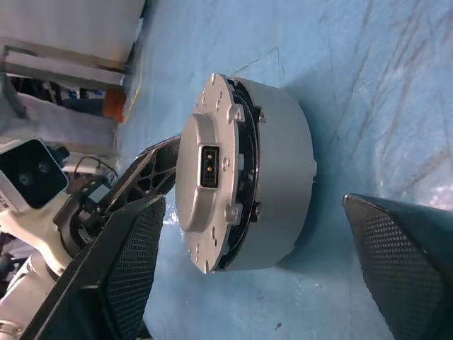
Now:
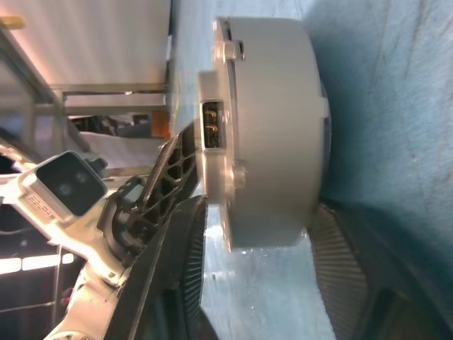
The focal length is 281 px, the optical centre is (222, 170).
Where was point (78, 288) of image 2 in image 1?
[19, 277]
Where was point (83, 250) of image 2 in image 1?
[34, 241]
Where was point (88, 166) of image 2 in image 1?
[50, 155]
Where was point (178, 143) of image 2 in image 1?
[152, 158]
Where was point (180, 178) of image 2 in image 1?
[148, 190]
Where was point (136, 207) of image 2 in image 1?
[98, 208]
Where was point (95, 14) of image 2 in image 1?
out of view
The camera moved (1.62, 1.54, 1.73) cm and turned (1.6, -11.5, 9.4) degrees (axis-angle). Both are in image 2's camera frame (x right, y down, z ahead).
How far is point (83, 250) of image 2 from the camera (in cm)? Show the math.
Match in image 1: (34, 241)
Lens distortion: small
Corrected for the turn = (34, 241) rotated by (-1.6, 11.5, -9.4) degrees = (118, 265)
Shift in x = 118 - 83 = 35 px
Pixels from centre = 118 - 222 = -104 px
Depth = (focal length · move right - pixels from centre · move ahead) / shift = (281 · 1.62 - (-104) · 1.73) / 35 = (455.22 - (-179.92)) / 35 = 635.14 / 35 = 18.1 cm
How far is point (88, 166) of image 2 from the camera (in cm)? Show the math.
Match in image 1: (50, 155)
Lens distortion: small
Corrected for the turn = (50, 155) rotated by (-1.6, 11.5, -9.4) degrees = (120, 185)
Shift in x = 120 - 88 = 32 px
Pixels from centre = 120 - 222 = -102 px
Depth = (focal length · move right - pixels from centre · move ahead) / shift = (281 · 1.62 - (-102) · 1.73) / 32 = (455.22 - (-176.46)) / 32 = 631.68 / 32 = 19.7 cm
